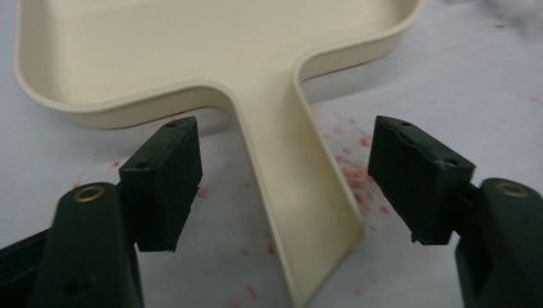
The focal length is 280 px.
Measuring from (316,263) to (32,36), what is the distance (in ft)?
0.468

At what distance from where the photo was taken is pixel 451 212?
0.212 feet

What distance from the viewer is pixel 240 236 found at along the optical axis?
0.321 ft

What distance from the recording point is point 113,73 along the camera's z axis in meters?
0.121

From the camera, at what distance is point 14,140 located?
0.369 ft

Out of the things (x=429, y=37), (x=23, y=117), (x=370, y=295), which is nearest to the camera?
(x=370, y=295)

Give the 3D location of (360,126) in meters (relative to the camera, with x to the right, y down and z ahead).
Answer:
(0.038, -0.011, 0.117)

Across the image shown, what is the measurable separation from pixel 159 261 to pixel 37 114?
0.084 metres

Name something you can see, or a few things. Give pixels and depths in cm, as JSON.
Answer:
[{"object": "dustpan", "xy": [211, 58], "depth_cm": 12.8}]

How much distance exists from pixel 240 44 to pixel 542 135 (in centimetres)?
13.8

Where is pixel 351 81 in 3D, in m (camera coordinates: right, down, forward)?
(0.037, -0.033, 0.126)

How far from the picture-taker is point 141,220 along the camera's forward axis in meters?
0.066

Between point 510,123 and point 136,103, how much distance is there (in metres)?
0.153

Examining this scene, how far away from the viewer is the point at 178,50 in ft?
0.425

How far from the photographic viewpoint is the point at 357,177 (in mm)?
106

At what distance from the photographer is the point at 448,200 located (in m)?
0.064

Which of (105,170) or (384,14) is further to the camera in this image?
(384,14)

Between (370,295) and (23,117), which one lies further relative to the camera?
(23,117)
